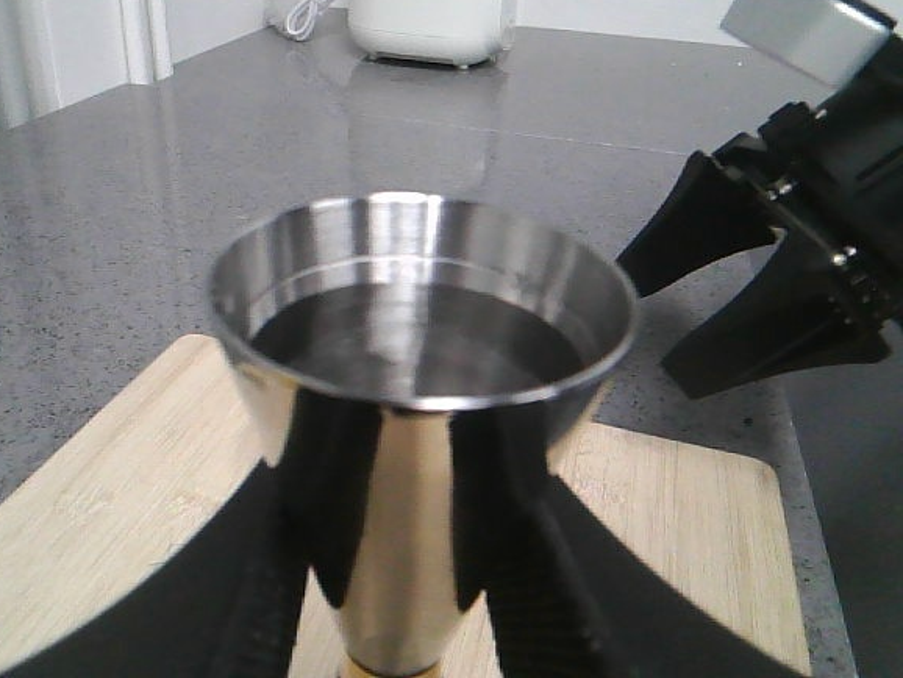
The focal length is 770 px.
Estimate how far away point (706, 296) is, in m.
0.49
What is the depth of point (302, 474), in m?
0.08
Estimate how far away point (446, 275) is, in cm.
10.4
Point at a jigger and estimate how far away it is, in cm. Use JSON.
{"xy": [422, 342], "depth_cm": 10.4}
